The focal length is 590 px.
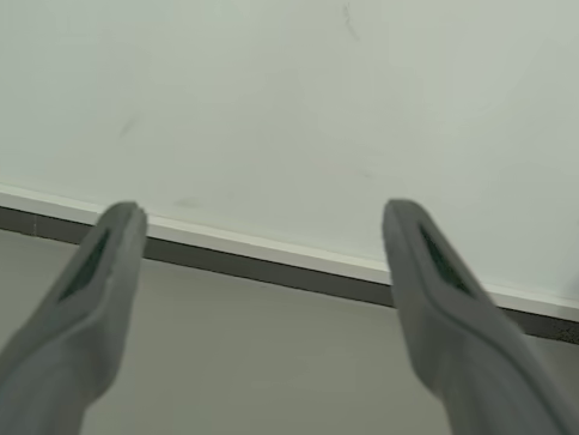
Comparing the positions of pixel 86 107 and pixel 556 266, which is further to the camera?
pixel 556 266

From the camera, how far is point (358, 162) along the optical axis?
68.5 cm

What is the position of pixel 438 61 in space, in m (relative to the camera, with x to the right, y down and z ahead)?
(0.155, -0.163, 0.605)

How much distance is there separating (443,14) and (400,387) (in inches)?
17.06

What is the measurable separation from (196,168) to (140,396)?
262 millimetres

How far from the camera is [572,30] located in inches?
22.97

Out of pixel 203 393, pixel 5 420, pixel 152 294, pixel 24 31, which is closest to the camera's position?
pixel 5 420

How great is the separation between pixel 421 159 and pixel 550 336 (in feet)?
1.176

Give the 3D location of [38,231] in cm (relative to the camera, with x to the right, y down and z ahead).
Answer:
(-32.9, 1.9, 74.6)

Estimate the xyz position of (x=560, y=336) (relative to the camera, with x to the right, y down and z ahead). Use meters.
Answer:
(0.380, 0.165, 0.853)

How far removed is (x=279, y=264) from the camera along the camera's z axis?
782mm

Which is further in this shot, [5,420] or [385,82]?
[385,82]

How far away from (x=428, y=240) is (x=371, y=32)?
52.9 centimetres

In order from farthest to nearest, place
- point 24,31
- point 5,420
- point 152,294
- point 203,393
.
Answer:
point 152,294 → point 203,393 → point 24,31 → point 5,420

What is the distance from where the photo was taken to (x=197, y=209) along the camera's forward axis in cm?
73.0

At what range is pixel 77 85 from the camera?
0.624 m

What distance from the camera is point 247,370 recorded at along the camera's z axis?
27.17 inches

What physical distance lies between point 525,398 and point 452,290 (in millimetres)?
19

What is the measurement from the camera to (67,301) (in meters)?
0.085

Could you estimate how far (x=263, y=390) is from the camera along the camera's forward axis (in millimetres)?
677

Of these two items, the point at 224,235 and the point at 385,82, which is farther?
the point at 224,235

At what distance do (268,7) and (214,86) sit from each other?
0.348 ft

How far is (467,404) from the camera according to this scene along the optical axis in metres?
0.076
